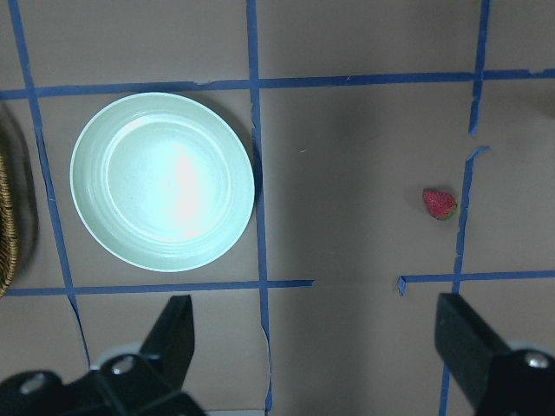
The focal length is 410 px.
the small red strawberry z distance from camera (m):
0.45
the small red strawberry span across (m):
0.03
